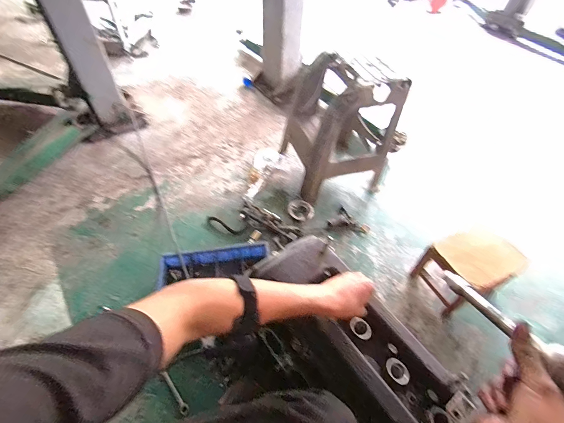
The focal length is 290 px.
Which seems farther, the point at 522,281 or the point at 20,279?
the point at 522,281

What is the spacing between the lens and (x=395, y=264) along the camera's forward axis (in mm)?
1385

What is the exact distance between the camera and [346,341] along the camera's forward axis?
0.504 meters

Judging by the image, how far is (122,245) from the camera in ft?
4.502

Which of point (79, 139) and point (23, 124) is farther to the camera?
point (23, 124)

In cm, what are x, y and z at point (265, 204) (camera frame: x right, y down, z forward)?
(-8.7, -3.9, 152.9)

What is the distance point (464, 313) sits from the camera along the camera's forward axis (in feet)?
3.949

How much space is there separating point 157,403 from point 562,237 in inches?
90.98

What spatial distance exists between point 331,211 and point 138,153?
1196 mm

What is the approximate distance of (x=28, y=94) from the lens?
1987mm

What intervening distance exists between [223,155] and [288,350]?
143.4 cm

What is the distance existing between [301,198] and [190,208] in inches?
23.27

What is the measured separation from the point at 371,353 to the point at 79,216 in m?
1.542

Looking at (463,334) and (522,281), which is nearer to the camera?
(463,334)

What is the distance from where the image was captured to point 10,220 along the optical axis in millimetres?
1477

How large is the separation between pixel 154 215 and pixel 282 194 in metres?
0.673

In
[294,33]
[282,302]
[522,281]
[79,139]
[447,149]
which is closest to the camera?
[282,302]

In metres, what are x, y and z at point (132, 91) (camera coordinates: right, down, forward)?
(-1.152, -0.921, 2.225)

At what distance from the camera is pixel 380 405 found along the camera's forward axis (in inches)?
18.00

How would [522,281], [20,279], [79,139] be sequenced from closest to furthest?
[20,279] → [522,281] → [79,139]

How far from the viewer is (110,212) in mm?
1449

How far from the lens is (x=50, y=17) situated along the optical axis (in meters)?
1.419

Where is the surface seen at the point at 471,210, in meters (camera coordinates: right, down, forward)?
(1.428, -0.005, 2.175)
